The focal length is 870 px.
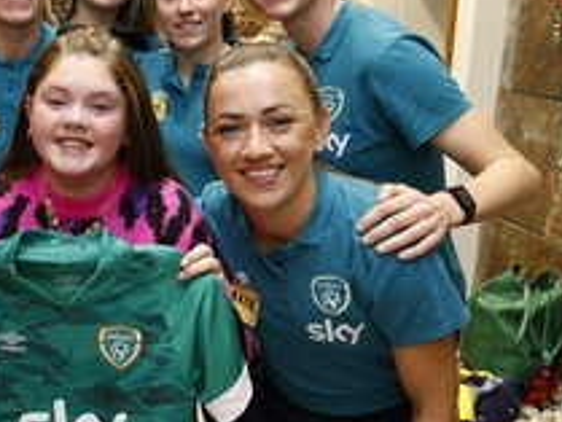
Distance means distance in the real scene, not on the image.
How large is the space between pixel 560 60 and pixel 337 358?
224 centimetres

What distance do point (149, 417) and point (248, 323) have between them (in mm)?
273

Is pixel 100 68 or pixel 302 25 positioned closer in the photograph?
pixel 100 68

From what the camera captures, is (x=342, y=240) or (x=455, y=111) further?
(x=455, y=111)

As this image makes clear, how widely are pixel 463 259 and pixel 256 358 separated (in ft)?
8.64

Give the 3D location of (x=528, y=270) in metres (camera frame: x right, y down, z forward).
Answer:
(0.97, 0.25, 3.77)

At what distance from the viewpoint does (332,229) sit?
1.60 m

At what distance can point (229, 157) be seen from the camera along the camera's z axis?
61.9 inches

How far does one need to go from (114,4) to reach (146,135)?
103 centimetres

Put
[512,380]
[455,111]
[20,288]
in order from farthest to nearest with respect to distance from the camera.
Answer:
1. [512,380]
2. [455,111]
3. [20,288]

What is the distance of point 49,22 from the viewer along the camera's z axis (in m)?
2.87

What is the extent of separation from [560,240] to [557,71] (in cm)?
64

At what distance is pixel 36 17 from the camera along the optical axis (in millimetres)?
2331

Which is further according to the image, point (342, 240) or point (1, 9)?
point (1, 9)

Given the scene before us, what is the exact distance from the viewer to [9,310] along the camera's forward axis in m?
1.47

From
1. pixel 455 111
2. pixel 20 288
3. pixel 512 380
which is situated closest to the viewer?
pixel 20 288

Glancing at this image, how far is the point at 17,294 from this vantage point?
146 centimetres

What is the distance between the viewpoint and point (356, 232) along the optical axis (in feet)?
5.20

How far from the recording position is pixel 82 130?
160 cm

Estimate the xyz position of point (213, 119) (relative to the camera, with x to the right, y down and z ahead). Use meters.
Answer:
(-0.13, -0.16, 1.58)

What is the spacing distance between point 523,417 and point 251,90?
7.30 feet

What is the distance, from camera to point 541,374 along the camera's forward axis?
3.45 m

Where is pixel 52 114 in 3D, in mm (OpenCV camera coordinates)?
(-434, -185, 1605)
